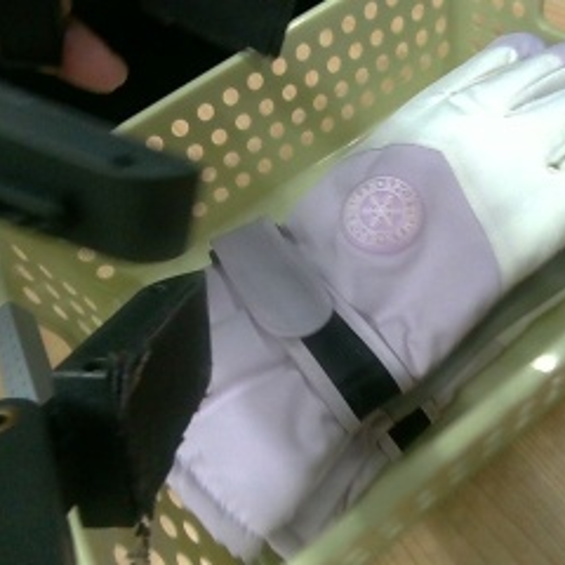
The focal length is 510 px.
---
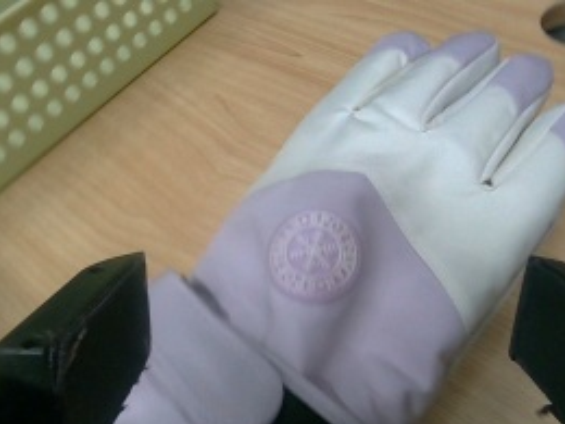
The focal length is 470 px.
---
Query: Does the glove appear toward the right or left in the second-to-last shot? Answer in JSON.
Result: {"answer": "right"}
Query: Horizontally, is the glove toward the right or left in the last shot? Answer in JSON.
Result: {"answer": "right"}
